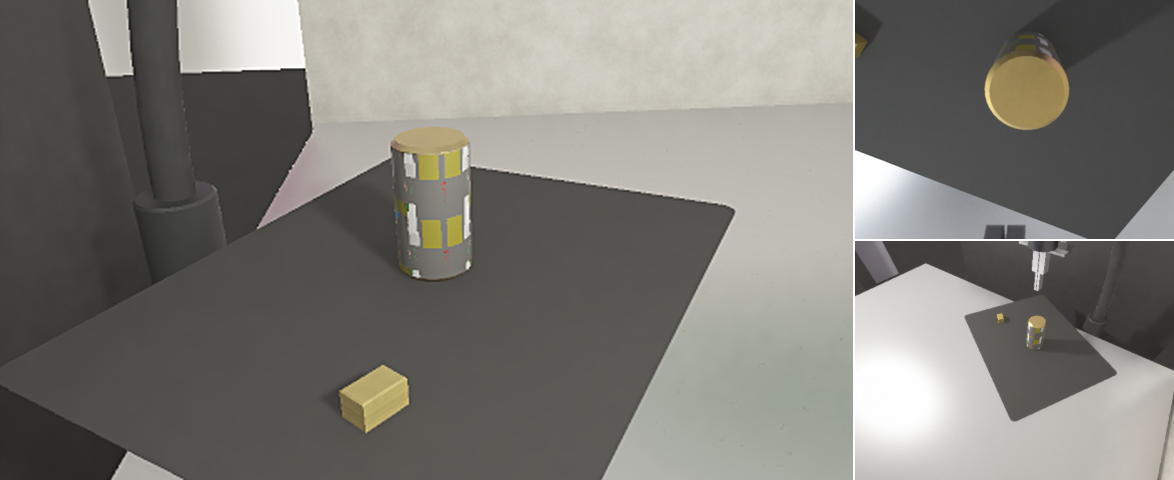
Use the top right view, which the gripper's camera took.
The spot at pixel 992,116: more than 0.26m from the lens or not? (yes/no)
Yes.
Depth reading at the can @ 1027,82?
Roughly 0.207m.
What's the depth to the spot at pixel 1140,33?
0.301m, roughly.
The can @ 1027,82 and the spot at pixel 1155,18: distance?
About 0.190m.
Could you estimate how far the spot at pixel 1000,133 is from the camera?
0.363m, roughly.
Check whether the distance from the camera to the spot at pixel 1155,18 exceeds 0.63m. (yes/no)
No.
